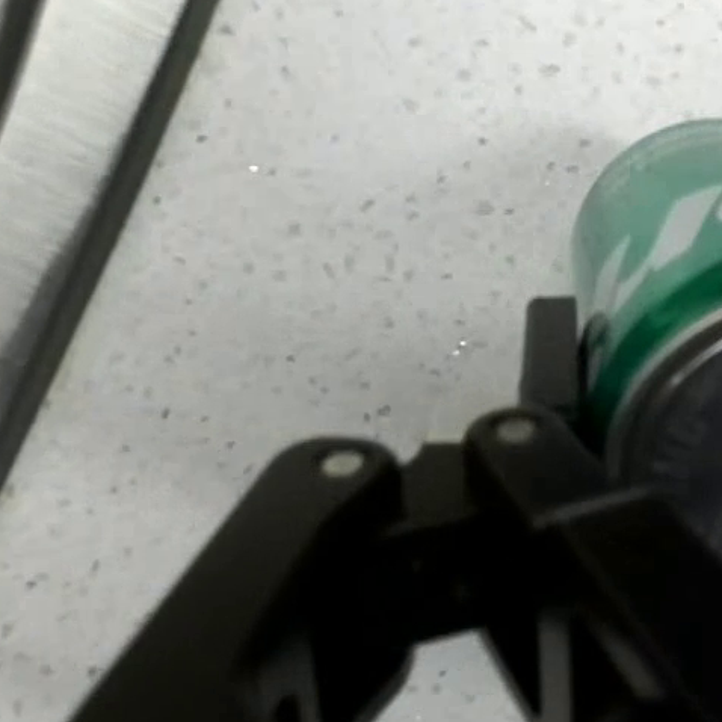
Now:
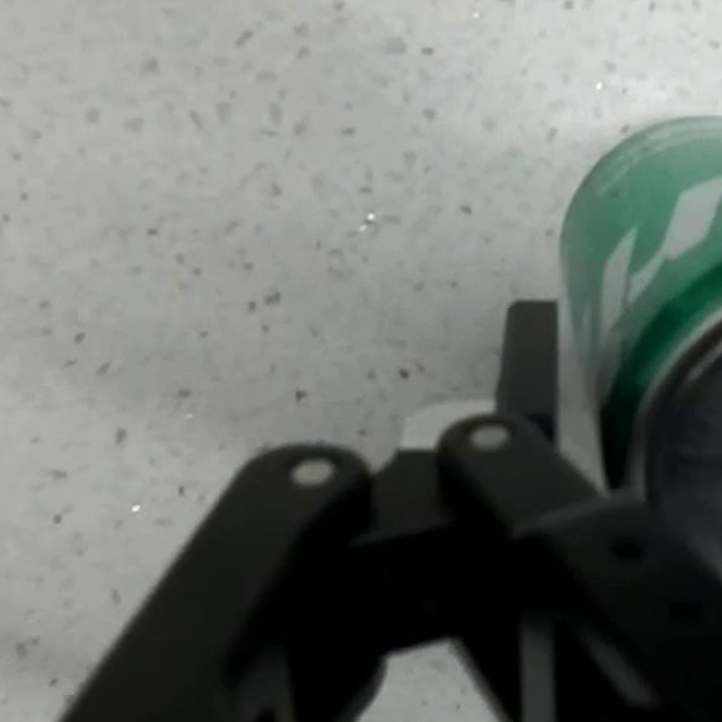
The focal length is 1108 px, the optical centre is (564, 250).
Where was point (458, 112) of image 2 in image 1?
[531, 259]
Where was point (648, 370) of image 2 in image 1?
moved
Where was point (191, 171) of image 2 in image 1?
[320, 310]
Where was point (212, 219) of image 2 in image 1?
[335, 348]
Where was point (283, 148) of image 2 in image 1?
[392, 291]
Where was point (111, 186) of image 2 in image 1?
[257, 323]
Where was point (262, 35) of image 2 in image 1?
[378, 203]
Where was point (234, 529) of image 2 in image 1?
on the gripper
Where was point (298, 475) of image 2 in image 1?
on the gripper
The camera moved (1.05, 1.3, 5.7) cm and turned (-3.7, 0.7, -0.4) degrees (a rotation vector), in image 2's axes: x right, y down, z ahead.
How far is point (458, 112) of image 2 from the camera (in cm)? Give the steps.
Same point in image 1: (531, 259)
Lens distortion: small
With the camera's turn undone = (531, 259) rotated by (3.7, -0.7, 0.4) degrees = (518, 187)
Parallax in y = 187 − 112 = 75 px
Pixels from centre = 187 − 250 = -63 px
Depth = (focal length × move down − pixels from centre × move ahead) / parallax = (1108 × 1.3 − (-63) × 5.7) / 75 = (1440.4 − (-359.1)) / 75 = 1799.5 / 75 = 24.0 cm
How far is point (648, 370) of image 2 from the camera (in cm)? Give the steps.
Same point in image 1: it moved, so can't triangulate
Depth ≈ 14.1 cm
